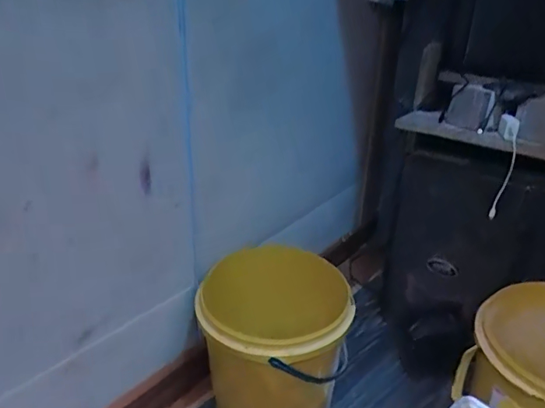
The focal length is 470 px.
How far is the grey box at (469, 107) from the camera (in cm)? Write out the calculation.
Opposite edges: (480, 85), (460, 128)
Real size ~ 8.9 cm
Apparent size = sqrt((480 - 460)**2 + (128 - 85)**2) = 47 px
Depth = focal length * real size / apparent size = 470 * 8.9 / 47 = 89.0 cm
